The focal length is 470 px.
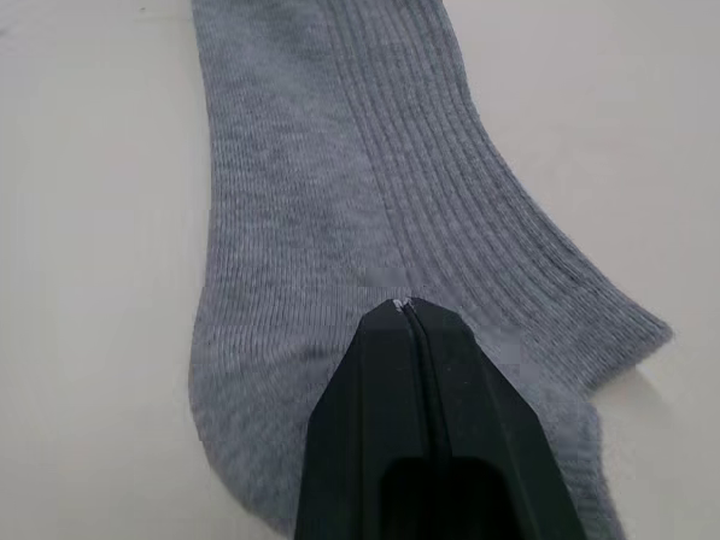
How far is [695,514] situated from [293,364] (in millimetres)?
84

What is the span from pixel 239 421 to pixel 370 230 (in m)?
0.05

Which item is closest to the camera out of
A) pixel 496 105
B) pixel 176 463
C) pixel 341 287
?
pixel 176 463

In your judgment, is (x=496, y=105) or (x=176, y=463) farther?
(x=496, y=105)

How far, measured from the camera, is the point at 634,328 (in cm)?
10.3

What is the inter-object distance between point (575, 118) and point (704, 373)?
0.08 meters

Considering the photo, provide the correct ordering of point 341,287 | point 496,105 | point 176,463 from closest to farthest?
point 176,463 → point 341,287 → point 496,105

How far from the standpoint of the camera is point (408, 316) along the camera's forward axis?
0.09m

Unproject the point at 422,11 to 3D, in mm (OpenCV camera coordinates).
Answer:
(19, -79, 143)

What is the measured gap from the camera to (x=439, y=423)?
61 millimetres

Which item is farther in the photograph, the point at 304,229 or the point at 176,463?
the point at 304,229

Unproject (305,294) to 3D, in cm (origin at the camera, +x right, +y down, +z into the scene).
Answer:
(-1.2, 0.6, 10.4)

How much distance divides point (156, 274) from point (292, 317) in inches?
1.15

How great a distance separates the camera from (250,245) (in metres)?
0.11

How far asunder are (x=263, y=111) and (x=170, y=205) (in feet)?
0.13

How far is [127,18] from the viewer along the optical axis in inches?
5.35

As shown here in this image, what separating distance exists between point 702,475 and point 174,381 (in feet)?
0.35

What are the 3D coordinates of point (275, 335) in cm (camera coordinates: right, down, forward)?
(-1.7, 1.4, 9.7)

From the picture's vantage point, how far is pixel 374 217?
0.12 metres

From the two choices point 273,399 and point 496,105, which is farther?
point 496,105

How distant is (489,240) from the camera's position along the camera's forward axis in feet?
0.38

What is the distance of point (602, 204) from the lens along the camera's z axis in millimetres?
127

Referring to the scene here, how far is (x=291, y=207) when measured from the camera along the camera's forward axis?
0.11 m
